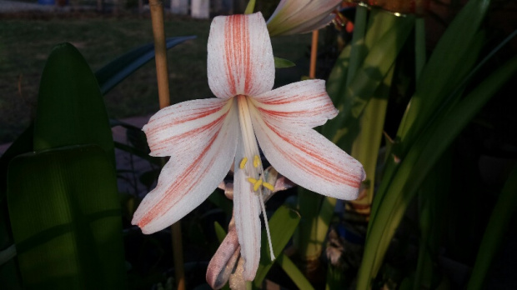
So how far away from us is the green leaf at (365, 84) in this picture? Answer in centimeters.
Answer:
About 56.2 centimeters
Compare the depth of pixel (419, 170) and the flower petal at (189, 176). Which is farther?
Answer:
Pixel (419, 170)
distance from camera to the bamboo stake at (313, 55)? Answer in centimeters.
Answer:
About 64.1 centimeters
